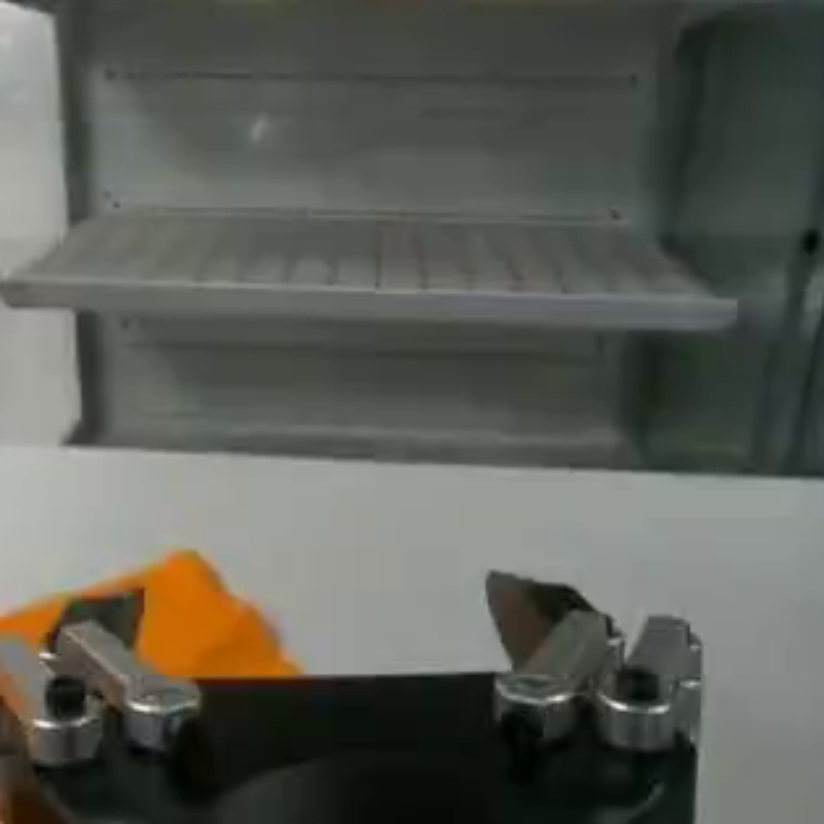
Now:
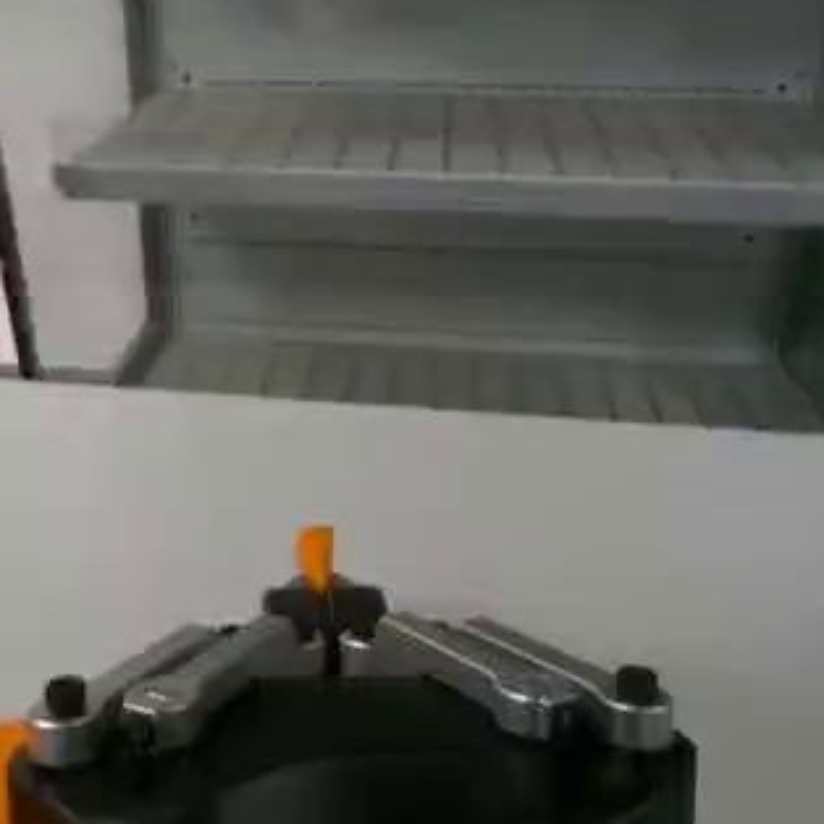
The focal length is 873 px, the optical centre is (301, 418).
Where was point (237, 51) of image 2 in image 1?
[162, 183]
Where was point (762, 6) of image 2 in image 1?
[593, 153]
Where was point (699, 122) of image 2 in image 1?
[545, 244]
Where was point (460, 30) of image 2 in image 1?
[350, 168]
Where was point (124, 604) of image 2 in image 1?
[47, 566]
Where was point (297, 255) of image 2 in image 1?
[216, 357]
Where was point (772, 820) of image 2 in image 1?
[426, 658]
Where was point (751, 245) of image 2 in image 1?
[602, 345]
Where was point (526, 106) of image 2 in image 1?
[405, 231]
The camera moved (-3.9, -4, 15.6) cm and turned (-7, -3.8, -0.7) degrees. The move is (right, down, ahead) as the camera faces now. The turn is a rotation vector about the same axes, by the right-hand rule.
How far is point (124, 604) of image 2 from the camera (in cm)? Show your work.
Same point in image 1: (47, 566)
Lens distortion: small
Corrected for the turn = (47, 566) rotated by (7, 3.8, 0.7) degrees = (110, 454)
Disparity in y = 454 − 604 = -150 px
Pixels from centre = 454 − 418 = 36 px
Depth = (focal length × move down − pixels from centre × move ahead) / disparity = (873 × (-4) − 36 × 15.6) / (-150) = (-3492 − 561.6) / (-150) = -4053.6 / (-150) = 27.0 cm
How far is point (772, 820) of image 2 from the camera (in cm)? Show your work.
Same point in image 1: (426, 658)
Lens distortion: small
Corrected for the turn = (426, 658) rotated by (7, 3.8, 0.7) degrees = (480, 550)
Disparity in x = 480 − 772 = -292 px
Pixels from centre = 480 − 301 = 179 px
Depth = (focal length × move right − pixels from centre × move ahead) / disparity = (873 × (-3.9) − 179 × 15.6) / (-292) = (-3404.7 − 2792.4) / (-292) = -6197.1 / (-292) = 21.2 cm
